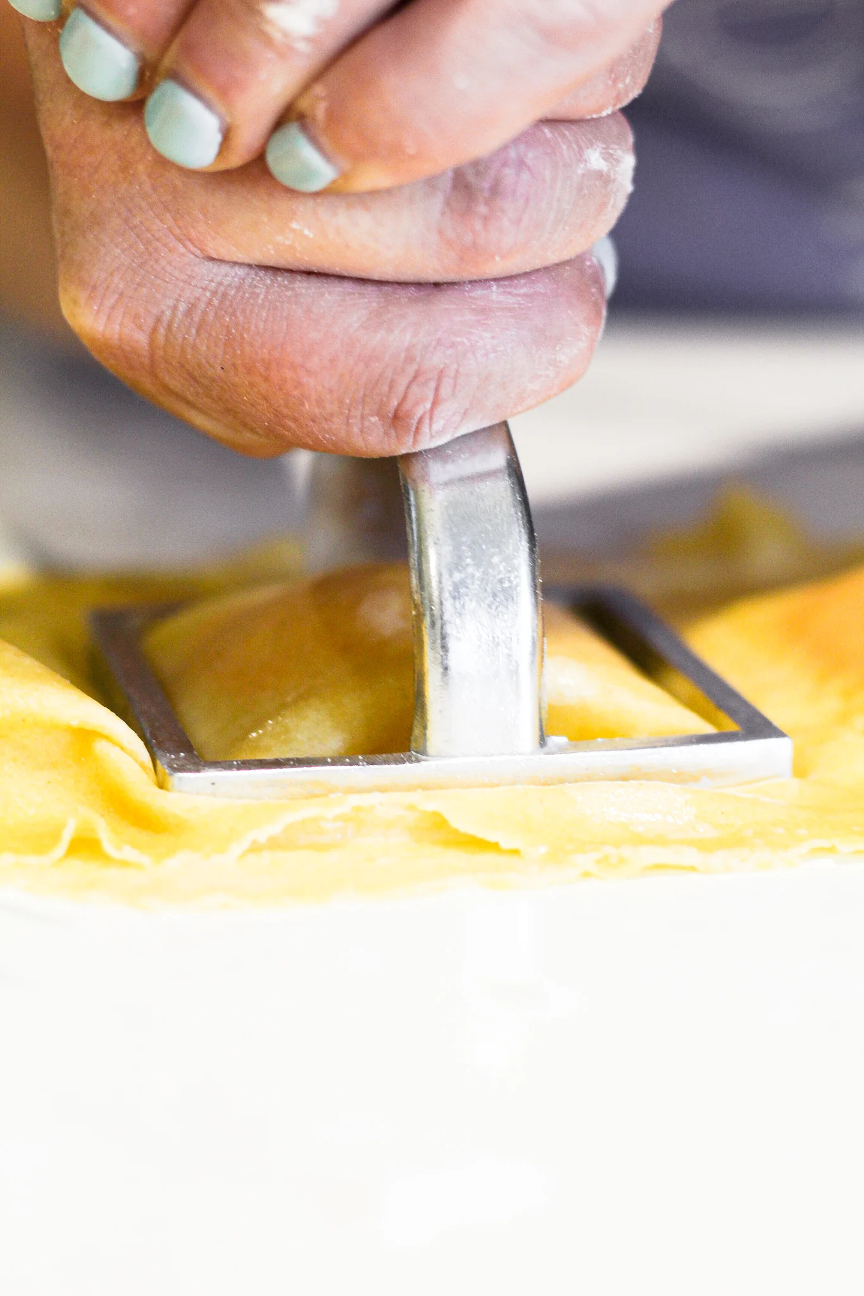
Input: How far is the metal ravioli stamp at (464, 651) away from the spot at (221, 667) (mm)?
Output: Roughly 45 mm in a straight line.
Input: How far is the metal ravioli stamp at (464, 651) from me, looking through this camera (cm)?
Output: Estimated at 24.6 cm.
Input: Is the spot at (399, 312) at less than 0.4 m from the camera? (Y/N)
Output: Y.
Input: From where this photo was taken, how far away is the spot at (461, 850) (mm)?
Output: It's 241 mm away.
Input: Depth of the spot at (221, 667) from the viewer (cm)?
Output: The spot at (221, 667) sits about 27.9 cm away.
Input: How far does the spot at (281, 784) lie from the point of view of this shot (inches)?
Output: 9.6 in or so.
